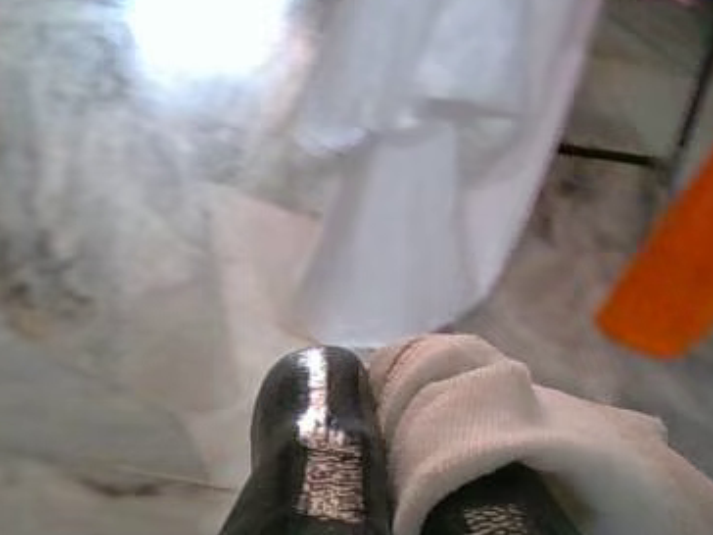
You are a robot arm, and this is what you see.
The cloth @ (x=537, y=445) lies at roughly 2.7 inches from the camera.
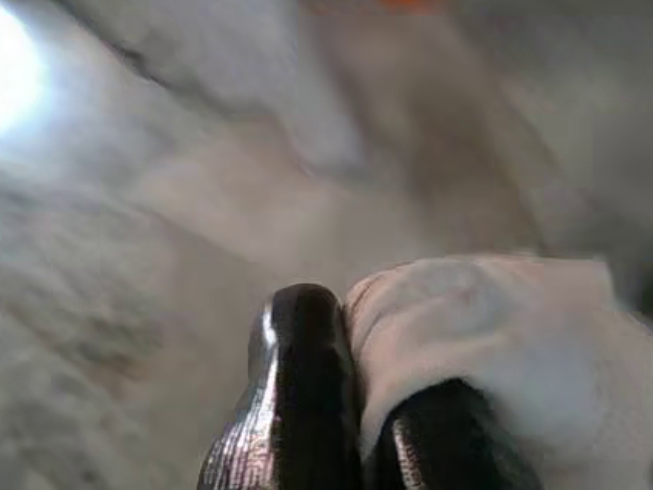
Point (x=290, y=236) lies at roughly 36.4 inches from the camera.
